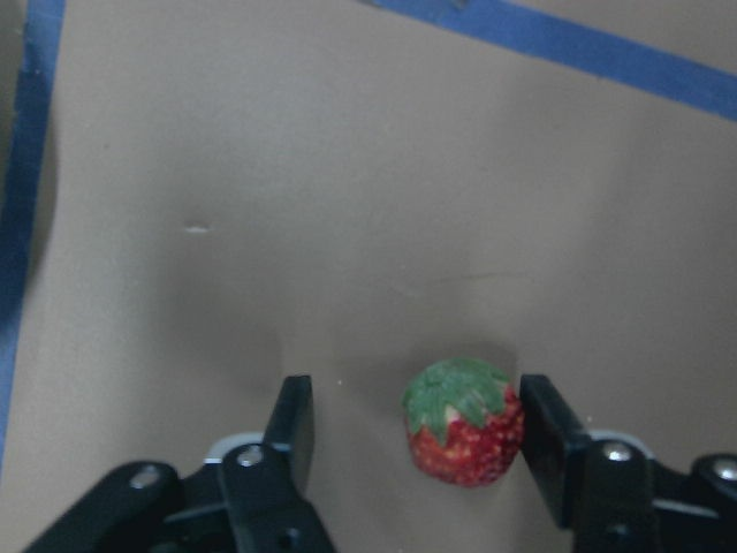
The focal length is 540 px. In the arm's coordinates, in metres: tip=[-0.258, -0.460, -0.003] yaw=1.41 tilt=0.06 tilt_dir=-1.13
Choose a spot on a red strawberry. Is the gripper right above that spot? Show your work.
Red strawberry: at (464, 414)
Spot straight below the gripper: (416, 405)
Error right in the image ≈ 0.012 m
Error up in the image ≈ 0.010 m
Image right, in the arm's axes = (cos(yaw), sin(yaw)) = (cos(1.41), sin(1.41)) = (0.160, 0.987)
Image up, in the arm's axes = (-sin(yaw), cos(yaw)) = (-0.987, 0.160)
Move = error right × image right + error up × image up = 0.012 × (0.160, 0.987) + 0.010 × (-0.987, 0.160) = (-0.008, 0.013) m
Goal = tip + move = (-0.258, -0.460) + (-0.008, 0.013) = (-0.266, -0.447) m
Distance to move = √((-0.008)² + 0.013²) = 0.015 m
Lined up (within 0.02 m)? 0.015 < 0.02, so yes
